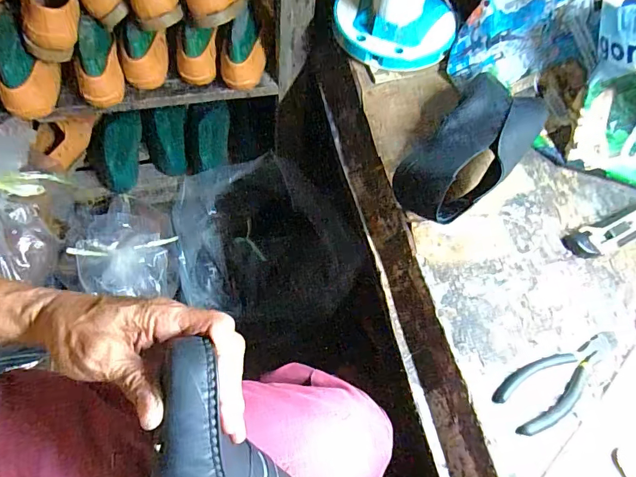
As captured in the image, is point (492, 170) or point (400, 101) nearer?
point (492, 170)

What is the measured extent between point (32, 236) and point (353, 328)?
61.9cm

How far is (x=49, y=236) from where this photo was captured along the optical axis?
68.4 cm

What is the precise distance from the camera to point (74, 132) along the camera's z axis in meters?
0.921

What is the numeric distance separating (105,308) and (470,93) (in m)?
0.452

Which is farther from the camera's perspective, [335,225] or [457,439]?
[335,225]

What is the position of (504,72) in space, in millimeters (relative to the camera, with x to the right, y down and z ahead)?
(248, -221, 568)

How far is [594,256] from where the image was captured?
0.493 m

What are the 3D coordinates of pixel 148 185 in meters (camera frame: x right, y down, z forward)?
(-0.390, -0.121, 0.946)

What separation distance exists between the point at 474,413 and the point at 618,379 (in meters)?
0.156

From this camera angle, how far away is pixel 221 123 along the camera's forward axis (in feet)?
3.030

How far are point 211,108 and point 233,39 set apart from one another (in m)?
0.219

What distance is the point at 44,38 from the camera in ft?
2.070

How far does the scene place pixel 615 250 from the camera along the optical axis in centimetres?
49.7

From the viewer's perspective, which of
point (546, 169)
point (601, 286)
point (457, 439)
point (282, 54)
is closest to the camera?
point (457, 439)

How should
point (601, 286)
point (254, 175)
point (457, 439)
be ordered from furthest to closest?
point (254, 175)
point (601, 286)
point (457, 439)

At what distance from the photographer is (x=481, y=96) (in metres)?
0.497

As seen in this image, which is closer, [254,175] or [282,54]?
[282,54]

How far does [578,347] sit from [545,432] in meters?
0.097

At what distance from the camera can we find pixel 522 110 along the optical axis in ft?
1.657

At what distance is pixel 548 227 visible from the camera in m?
0.511

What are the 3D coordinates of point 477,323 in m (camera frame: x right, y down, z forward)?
(0.166, 0.088, 0.440)

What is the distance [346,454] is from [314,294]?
56.7 cm
